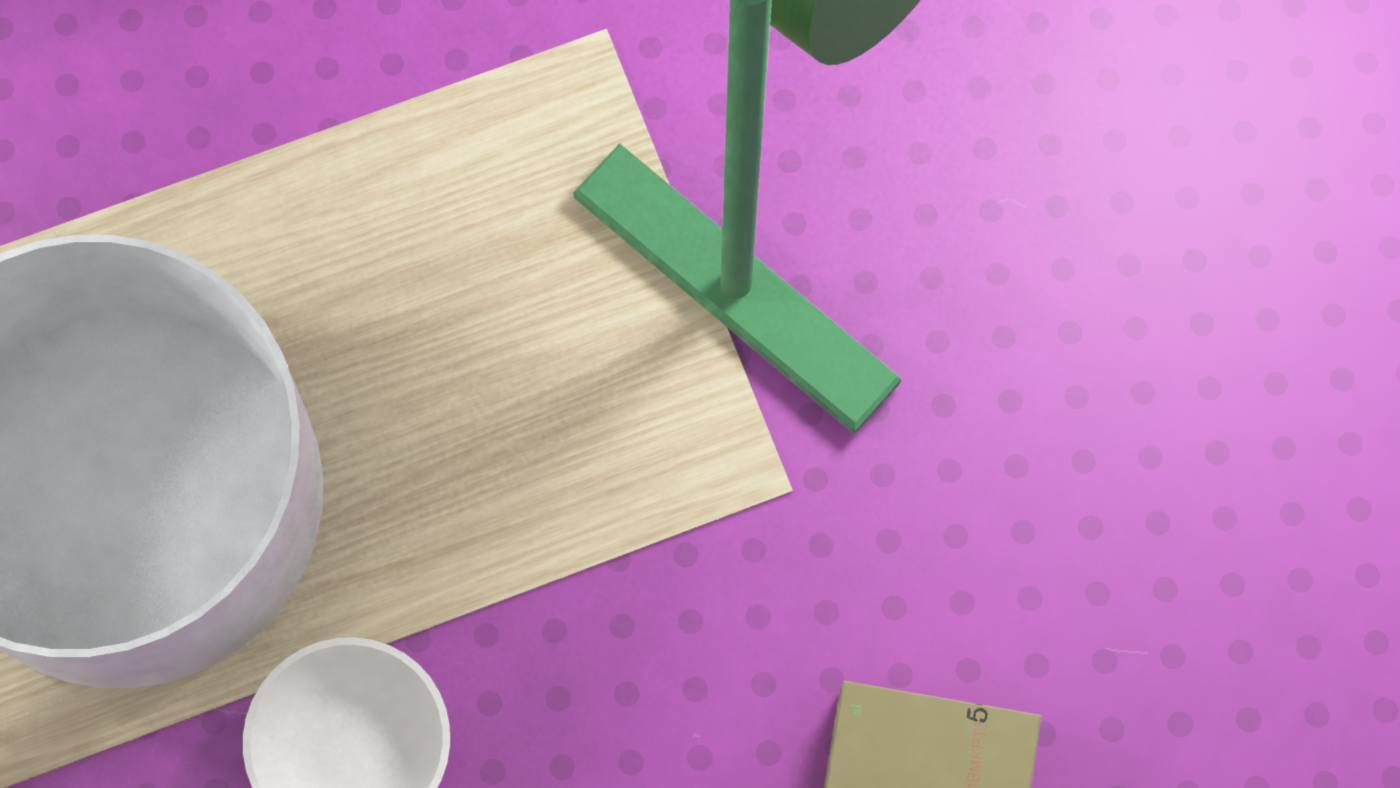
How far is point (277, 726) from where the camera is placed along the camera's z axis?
3.854 ft

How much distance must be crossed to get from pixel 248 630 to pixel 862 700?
0.254 meters

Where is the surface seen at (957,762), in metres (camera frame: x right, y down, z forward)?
(0.104, 0.149, 1.155)

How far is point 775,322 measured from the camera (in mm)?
1216

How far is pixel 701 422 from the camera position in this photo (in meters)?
1.218

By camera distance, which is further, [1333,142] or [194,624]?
[1333,142]

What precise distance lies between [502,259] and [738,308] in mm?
105

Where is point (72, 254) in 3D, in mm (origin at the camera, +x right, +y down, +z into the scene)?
(-252, -56, 1150)

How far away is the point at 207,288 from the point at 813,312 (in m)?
0.255

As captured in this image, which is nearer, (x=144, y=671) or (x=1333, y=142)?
(x=144, y=671)

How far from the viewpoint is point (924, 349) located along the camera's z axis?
1.228 meters

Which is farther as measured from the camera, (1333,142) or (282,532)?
(1333,142)

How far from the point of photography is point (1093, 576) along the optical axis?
1.203m

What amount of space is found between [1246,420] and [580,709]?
309 mm

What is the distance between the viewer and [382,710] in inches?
46.55

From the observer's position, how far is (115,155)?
49.19 inches

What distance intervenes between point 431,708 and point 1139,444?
319mm

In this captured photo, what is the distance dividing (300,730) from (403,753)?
0.044m

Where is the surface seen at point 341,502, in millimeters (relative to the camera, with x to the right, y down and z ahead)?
(-151, 46, 1209)

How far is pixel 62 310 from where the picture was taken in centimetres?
120.7

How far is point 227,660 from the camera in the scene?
1.191 metres
